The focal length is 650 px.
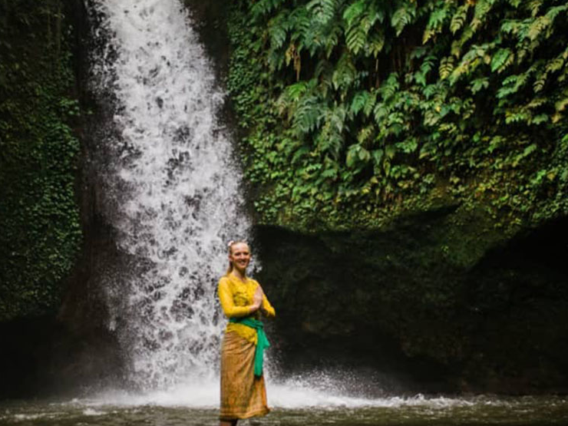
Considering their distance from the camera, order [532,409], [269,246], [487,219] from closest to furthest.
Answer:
[532,409], [487,219], [269,246]

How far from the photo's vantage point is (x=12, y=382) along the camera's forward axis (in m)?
10.8

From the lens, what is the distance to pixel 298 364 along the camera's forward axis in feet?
38.8

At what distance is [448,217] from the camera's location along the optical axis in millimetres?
10180

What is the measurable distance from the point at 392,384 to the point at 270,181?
4.17 metres

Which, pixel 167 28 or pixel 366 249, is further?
pixel 167 28

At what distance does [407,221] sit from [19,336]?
6751mm

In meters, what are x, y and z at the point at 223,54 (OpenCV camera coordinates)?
(-1.24, -3.23, 13.47)

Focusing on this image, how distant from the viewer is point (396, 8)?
10.4 metres

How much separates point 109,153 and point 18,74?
2.11m

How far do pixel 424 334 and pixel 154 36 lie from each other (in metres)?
8.10

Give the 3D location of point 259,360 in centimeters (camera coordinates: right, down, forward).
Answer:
(-23, 134, 586)

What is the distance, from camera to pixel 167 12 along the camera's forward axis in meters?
14.2

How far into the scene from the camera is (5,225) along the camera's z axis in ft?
34.3

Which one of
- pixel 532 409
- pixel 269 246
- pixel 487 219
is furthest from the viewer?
pixel 269 246

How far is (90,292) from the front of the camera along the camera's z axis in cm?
1137

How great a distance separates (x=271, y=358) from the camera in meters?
11.8

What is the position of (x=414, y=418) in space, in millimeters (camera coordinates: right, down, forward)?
(1474, 2336, 7405)

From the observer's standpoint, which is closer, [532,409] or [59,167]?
[532,409]

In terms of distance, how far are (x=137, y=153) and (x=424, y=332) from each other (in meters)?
6.17

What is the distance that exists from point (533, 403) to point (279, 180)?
17.9ft

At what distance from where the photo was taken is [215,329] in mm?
11314

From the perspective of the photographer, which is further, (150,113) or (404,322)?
(150,113)
